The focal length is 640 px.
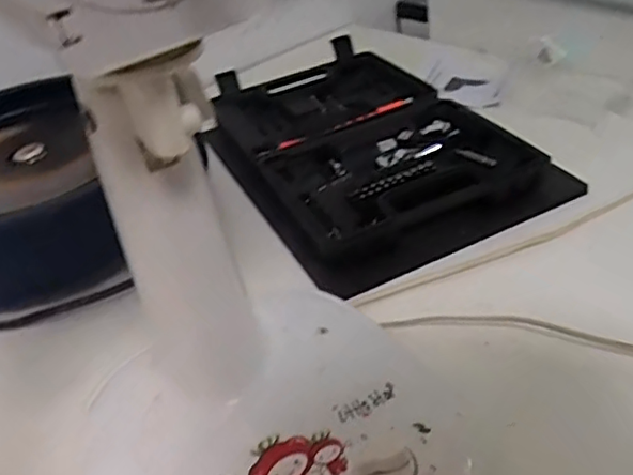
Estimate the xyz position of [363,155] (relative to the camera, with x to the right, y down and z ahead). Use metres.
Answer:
(0.044, -0.077, 0.594)

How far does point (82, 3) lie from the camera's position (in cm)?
18.9

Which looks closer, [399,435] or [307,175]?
[399,435]

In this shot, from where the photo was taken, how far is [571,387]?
408mm

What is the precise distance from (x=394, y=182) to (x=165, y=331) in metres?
0.253

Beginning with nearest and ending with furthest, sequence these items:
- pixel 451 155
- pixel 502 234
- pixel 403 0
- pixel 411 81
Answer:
pixel 502 234 < pixel 451 155 < pixel 411 81 < pixel 403 0

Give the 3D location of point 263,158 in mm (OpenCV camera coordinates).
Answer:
(-48, -72, 586)

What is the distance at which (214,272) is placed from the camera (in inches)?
12.76

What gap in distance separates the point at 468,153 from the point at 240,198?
22.2 centimetres

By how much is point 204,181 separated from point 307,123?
0.388m

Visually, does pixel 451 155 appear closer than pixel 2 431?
No

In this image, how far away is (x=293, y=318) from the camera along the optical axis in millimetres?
405

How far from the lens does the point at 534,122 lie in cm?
67.8

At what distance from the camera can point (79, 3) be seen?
189mm

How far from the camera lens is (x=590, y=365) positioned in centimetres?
40.4

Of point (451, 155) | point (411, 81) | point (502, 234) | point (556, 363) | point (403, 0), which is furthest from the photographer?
point (403, 0)

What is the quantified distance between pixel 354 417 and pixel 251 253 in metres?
0.254

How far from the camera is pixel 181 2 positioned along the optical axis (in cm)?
20.6

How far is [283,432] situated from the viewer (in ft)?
1.085

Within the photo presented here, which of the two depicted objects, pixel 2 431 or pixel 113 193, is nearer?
pixel 113 193

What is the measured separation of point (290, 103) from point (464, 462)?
497 mm

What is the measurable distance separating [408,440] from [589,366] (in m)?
0.158

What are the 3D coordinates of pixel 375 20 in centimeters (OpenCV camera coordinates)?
(10.2, -37.3, 109.0)
